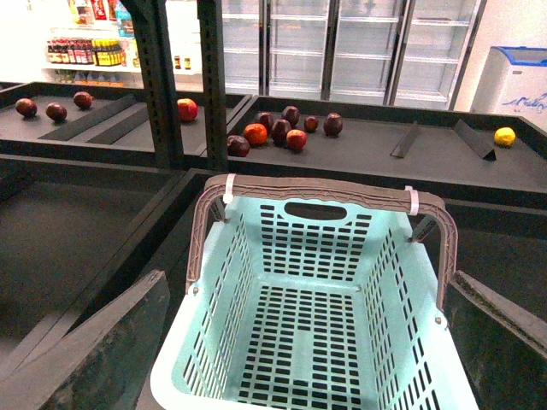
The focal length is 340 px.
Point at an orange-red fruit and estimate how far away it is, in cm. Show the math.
Location: (255, 132)
Edge pixels: (244, 134), (267, 134)
Span in pixels = 267 - 244 = 23 px
Physical span ≈ 8.8 cm
Depth = focal length * physical span / span in pixels = 340 * 8.8 / 23 = 130.1 cm
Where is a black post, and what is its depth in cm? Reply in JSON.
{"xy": [211, 74], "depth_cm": 80.5}
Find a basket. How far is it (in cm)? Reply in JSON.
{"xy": [310, 311], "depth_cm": 60.0}
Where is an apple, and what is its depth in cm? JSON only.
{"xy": [297, 138], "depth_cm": 125.7}
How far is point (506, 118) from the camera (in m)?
1.476
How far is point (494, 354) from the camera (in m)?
0.080
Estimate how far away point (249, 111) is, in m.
1.527
